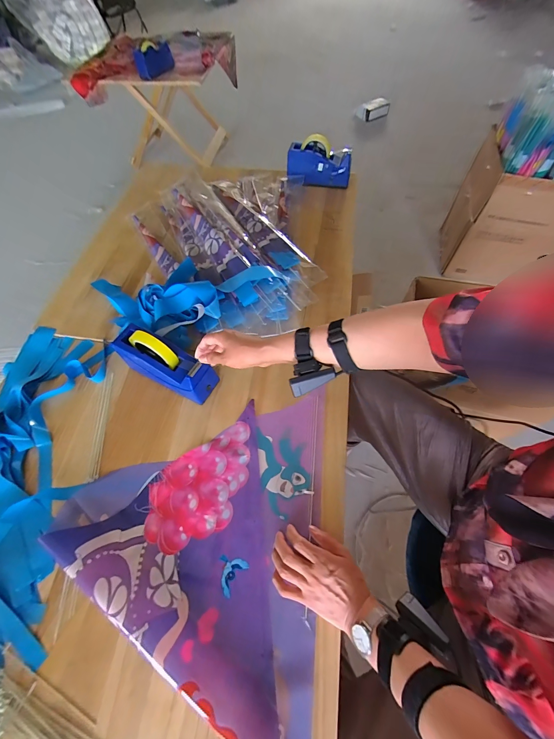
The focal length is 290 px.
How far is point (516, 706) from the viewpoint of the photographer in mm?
345

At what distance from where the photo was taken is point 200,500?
524 mm

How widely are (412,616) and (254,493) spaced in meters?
0.283

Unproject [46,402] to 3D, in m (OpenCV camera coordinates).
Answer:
(-0.502, 0.072, 0.634)

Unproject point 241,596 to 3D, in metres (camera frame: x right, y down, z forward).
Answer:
(-0.055, 0.351, 0.450)

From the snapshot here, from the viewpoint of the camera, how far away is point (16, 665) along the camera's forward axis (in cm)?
42.7

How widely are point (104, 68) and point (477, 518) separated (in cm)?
261.7

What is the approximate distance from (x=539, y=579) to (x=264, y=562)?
0.374m

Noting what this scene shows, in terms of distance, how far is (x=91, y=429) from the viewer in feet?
1.993

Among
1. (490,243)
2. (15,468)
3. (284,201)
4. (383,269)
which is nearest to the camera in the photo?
(15,468)

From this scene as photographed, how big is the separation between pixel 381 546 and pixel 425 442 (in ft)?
1.878

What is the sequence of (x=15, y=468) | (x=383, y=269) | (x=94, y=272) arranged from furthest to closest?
(x=383, y=269)
(x=94, y=272)
(x=15, y=468)

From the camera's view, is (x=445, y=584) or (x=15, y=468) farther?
(x=15, y=468)

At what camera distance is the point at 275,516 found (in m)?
0.503

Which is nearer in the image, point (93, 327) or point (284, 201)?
point (93, 327)

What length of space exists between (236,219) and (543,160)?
112.2 centimetres

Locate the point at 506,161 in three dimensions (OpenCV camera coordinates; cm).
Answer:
(86.0, -77.9, 109.0)

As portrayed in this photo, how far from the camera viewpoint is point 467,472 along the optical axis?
1.693 feet

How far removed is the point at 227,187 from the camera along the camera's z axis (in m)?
1.006

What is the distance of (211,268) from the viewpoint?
763 millimetres

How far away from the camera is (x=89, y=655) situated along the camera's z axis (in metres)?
0.432

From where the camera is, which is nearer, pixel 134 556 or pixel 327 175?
pixel 134 556

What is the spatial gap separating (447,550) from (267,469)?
314mm
